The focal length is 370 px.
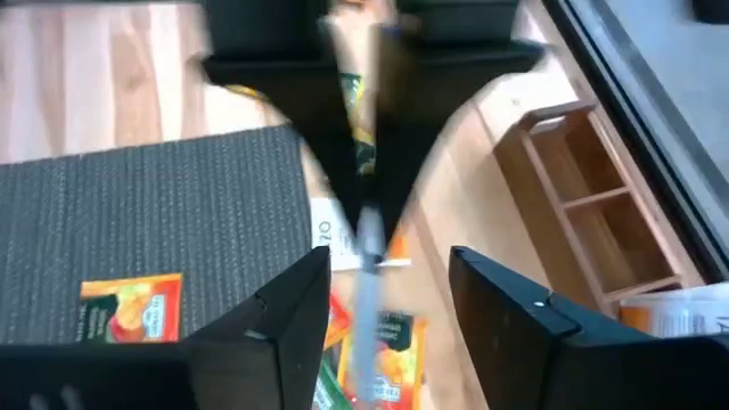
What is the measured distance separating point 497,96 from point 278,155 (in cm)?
23.6

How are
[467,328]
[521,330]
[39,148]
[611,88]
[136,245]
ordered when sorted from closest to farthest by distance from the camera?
[521,330] < [467,328] < [136,245] < [39,148] < [611,88]

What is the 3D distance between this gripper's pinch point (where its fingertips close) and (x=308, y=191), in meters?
0.24

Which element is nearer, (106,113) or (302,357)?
(302,357)

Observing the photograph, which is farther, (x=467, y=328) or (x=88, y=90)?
(x=88, y=90)

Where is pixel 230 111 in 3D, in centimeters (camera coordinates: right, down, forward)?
(-12.9, -9.0, 36.5)

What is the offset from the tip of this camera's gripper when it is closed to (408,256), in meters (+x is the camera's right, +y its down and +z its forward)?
(0.030, 0.029, 0.215)

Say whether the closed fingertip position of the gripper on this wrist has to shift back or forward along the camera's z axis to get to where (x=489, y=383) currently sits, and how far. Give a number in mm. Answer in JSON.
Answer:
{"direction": "back", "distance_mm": 26}

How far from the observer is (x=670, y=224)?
0.35 metres

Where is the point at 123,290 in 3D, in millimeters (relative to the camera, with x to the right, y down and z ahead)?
(-192, 72, 296)

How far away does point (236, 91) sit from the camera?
37.3 centimetres

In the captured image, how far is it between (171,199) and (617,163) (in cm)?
39.2

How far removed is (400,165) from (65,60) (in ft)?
1.42

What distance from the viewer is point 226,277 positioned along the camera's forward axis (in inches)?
12.09

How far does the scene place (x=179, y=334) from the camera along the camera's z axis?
0.29 metres

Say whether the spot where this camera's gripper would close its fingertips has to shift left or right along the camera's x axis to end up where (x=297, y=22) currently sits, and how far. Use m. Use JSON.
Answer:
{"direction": "left", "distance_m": 0.023}

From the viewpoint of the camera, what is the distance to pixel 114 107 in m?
0.36

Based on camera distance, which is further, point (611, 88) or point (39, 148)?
point (611, 88)

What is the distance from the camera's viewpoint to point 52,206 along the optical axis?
31.9 cm

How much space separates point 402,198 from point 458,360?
235 millimetres

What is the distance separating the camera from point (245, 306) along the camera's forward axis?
0.07 metres

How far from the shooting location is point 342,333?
11.56 inches

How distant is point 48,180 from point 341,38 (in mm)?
313

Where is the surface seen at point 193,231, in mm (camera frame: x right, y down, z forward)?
(-146, 26, 319)

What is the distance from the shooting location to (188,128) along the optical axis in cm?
35.5

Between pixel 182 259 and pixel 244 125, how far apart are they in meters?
0.14

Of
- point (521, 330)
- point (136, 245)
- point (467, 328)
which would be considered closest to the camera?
point (521, 330)
